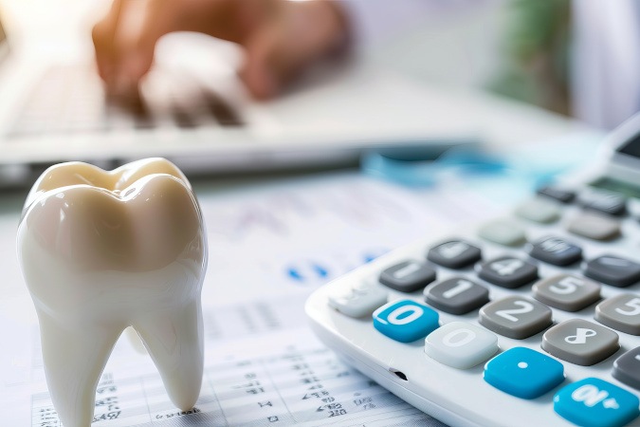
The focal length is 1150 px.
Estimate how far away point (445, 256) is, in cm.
29.1
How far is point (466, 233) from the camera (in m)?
0.309
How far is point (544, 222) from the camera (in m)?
0.317
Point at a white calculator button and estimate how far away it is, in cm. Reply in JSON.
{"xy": [461, 344], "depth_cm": 24.8}
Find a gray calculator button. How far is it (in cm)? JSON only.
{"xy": [515, 317], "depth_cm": 25.8}
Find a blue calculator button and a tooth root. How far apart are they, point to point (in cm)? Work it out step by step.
Blue calculator button: pixel (523, 373), depth ≈ 23.7 cm
Tooth root: pixel (176, 349), depth ≈ 23.6 cm
Offset in the image plane ≈ 7.2 cm
Depth offset = 23.7 - 23.6 = 0.1 cm
Total distance = sqrt(offset in the image plane^2 + depth offset^2) = sqrt(7.2^2 + 0.1^2) = 7.2 cm
